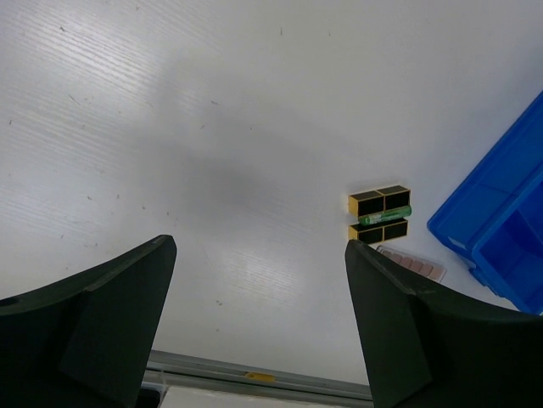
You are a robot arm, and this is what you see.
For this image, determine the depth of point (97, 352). Approximately 8.1 cm
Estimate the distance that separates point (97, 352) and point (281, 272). Approximately 34.5 cm
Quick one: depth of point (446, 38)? Approximately 38.0 cm
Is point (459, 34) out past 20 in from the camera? No
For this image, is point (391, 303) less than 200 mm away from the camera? Yes
